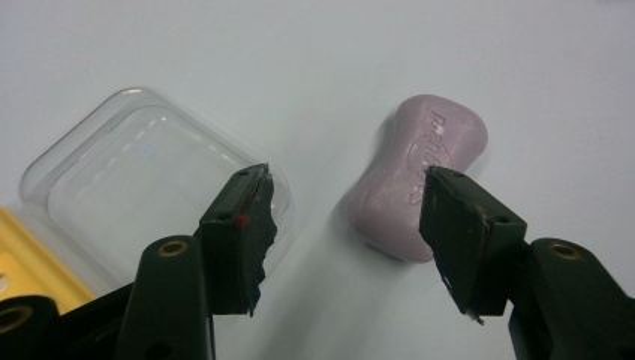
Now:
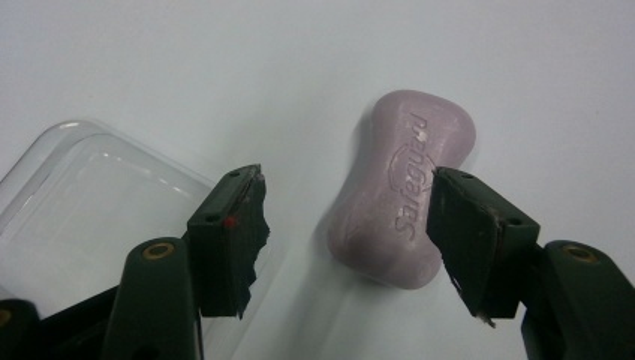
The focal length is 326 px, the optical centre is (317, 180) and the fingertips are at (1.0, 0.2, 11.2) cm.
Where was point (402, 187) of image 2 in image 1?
[418, 170]
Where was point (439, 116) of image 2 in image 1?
[456, 116]
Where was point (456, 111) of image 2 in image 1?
[471, 115]
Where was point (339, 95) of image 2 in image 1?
[370, 96]
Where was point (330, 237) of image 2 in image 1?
[350, 207]
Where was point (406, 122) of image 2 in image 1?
[427, 117]
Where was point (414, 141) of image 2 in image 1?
[432, 134]
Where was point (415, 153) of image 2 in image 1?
[432, 144]
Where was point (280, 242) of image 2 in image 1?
[302, 213]
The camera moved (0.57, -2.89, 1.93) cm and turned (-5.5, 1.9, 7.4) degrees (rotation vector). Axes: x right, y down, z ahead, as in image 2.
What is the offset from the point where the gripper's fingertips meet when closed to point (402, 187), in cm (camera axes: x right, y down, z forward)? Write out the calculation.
Match in image 1: (418, 170)
Lens distortion: small
Without the rotation = (418, 170) rotated by (5.5, -1.9, -7.4) degrees = (403, 127)
Parallax in y = 127 - 187 = -60 px
Pixels from centre = 127 - 180 = -53 px
Depth = (focal length · move down - pixels from centre · move ahead) / parallax = (326 · (-2.89) - (-53) · 1.93) / (-60) = (-942.14 - (-102.29)) / (-60) = -839.85 / (-60) = 14.0 cm
Right of the camera = (x - centre x) · depth / focal length = (402 - 317) · 14.0 / 326 = 3.7 cm
Down from the camera = (y - centre y) · depth / focal length = (187 - 180) · 14.0 / 326 = 0.3 cm
From the fingertips = (right, down, depth) - fingertips = (3.7, 0.3, 14.0) - (1.0, 0.2, 11.2) = (2.7, 0.1, 2.8) cm
Between the fingers? no
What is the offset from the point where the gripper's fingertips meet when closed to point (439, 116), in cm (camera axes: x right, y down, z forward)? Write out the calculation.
Match in image 1: (456, 116)
Lens distortion: small
Without the rotation = (456, 116) rotated by (5.5, -1.9, -7.4) degrees = (435, 67)
Parallax in y = 67 - 116 = -49 px
Pixels from centre = 67 - 180 = -113 px
Depth = (focal length · move down - pixels from centre · move ahead) / parallax = (326 · (-2.89) - (-113) · 1.93) / (-49) = (-942.14 - (-218.09)) / (-49) = -724.05 / (-49) = 14.8 cm
Right of the camera = (x - centre x) · depth / focal length = (439 - 317) · 14.8 / 326 = 5.5 cm
Down from the camera = (y - centre y) · depth / focal length = (116 - 180) · 14.8 / 326 = -2.9 cm
From the fingertips = (right, down, depth) - fingertips = (5.5, -2.9, 14.8) - (1.0, 0.2, 11.2) = (4.5, -3.1, 3.6) cm
Between the fingers? no
